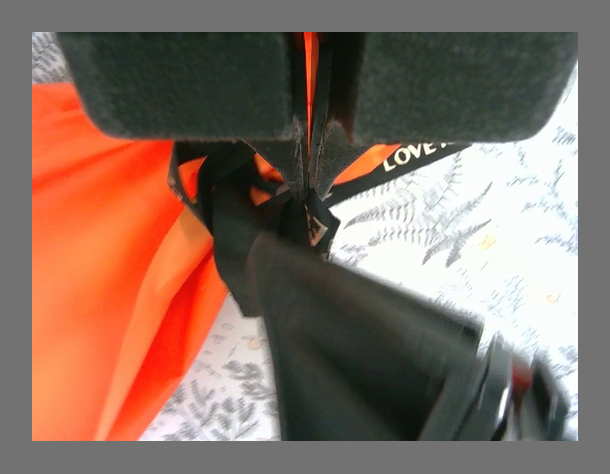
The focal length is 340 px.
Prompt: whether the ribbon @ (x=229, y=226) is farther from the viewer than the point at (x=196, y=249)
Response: no

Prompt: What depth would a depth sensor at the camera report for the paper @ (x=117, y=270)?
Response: That's 7.5in.

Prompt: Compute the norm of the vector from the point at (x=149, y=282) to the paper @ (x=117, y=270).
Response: 1.0in

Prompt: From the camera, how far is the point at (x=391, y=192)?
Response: The depth is 9.4in.

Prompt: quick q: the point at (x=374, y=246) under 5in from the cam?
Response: no

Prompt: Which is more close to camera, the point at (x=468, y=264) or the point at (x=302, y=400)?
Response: I'd say the point at (x=302, y=400).

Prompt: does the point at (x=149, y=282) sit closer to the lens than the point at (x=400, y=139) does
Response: no

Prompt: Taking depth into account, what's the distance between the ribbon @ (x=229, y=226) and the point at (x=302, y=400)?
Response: The distance is about 3.2in.

